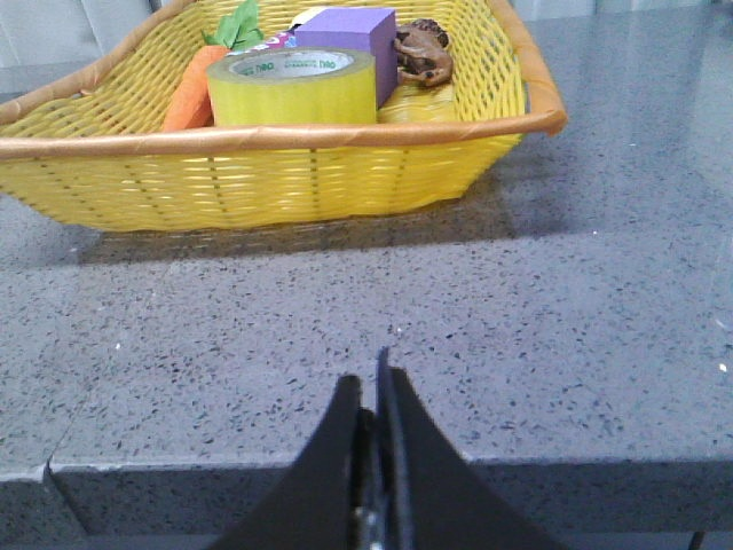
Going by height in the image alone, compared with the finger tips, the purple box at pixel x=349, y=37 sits higher.
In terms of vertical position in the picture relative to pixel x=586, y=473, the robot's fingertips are further up.
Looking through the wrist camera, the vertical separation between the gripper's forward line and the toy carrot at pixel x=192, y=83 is 1.8 in up.
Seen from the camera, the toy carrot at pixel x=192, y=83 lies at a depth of 17.1 in.
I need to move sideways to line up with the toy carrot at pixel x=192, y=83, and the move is 5.4 in to the left.
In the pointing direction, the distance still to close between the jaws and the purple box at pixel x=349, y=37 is 13.5 in.
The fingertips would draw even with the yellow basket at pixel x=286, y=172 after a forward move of 6.6 in.
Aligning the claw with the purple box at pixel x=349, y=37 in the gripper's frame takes 0.6 in to the left and 3.1 in up.
